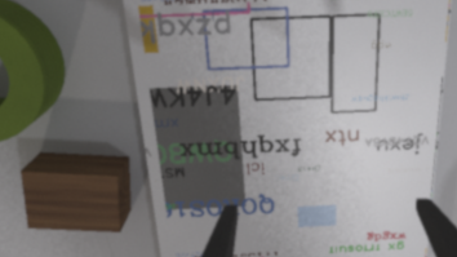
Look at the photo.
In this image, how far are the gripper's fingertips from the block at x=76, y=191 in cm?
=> roughly 12 centimetres
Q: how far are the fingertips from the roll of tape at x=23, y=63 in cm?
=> roughly 13 centimetres
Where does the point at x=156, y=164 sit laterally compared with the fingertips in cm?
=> 7 centimetres left
